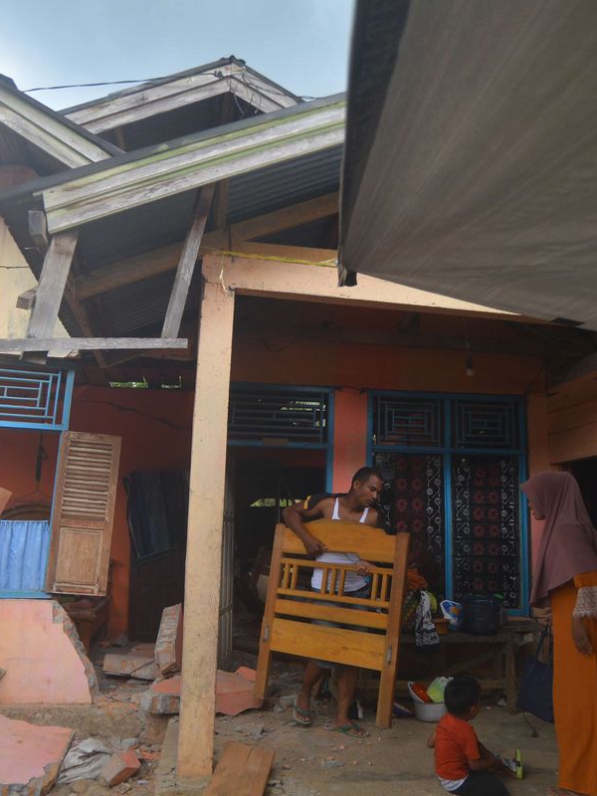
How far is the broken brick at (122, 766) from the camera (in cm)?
450.8
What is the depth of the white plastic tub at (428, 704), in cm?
498.8
